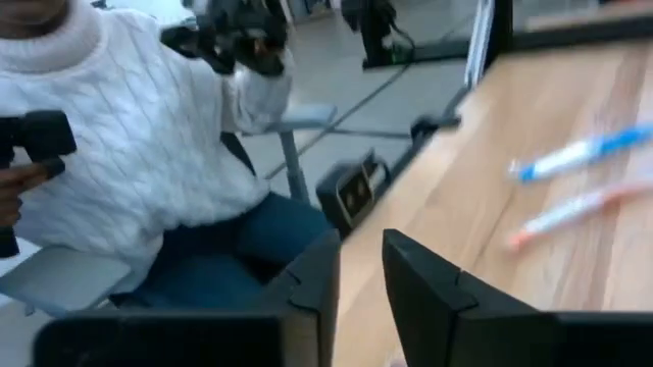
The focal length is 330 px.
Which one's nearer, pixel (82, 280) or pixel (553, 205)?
Pixel (553, 205)

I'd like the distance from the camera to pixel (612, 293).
19.2 cm

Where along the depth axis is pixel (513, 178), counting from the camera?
30.0 cm

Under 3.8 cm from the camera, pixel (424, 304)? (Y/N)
N

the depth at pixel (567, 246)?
22.7 cm

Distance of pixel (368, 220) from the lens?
32.0 cm

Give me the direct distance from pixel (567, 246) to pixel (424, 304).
21.6 cm

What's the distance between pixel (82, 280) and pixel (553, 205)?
59.9 cm

